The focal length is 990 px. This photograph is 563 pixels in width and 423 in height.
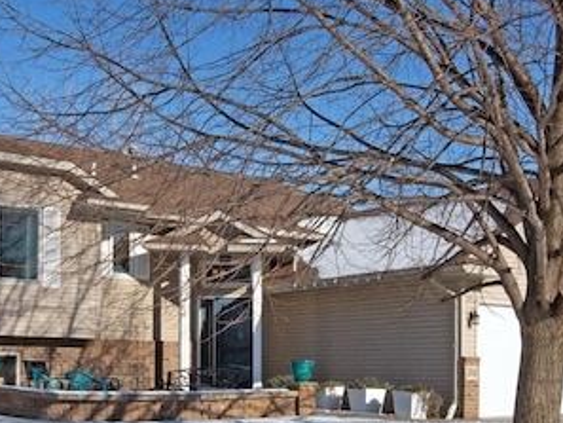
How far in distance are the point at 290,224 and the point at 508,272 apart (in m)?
2.70

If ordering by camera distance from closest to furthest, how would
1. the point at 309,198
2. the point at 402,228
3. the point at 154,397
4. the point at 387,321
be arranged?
the point at 309,198, the point at 402,228, the point at 154,397, the point at 387,321

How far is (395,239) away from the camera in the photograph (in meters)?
11.1

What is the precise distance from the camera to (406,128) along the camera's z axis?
9.52 metres

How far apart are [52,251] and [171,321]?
11.9 feet

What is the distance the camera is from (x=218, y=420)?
15950 mm

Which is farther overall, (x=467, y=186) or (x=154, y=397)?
(x=154, y=397)

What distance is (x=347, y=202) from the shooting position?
919 cm

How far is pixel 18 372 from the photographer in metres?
18.6

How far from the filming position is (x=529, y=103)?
35.1ft

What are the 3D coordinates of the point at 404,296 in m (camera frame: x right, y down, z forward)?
(2.45, 1.70, 19.65)

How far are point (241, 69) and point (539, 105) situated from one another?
3069 millimetres

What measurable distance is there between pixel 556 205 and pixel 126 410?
814 cm

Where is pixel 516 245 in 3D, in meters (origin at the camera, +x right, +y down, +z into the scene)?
(2.59, 0.38, 10.99)

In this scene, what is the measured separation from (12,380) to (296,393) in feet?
18.4

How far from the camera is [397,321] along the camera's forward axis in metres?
20.0

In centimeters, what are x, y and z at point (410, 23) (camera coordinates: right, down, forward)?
(110, -160, 861)

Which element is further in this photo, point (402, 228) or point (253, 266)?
point (253, 266)

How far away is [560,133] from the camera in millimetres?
10752

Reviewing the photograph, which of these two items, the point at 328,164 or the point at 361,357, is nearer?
the point at 328,164

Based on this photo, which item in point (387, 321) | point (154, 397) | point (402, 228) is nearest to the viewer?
point (402, 228)

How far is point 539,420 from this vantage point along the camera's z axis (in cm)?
1073

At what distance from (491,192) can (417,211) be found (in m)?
0.80
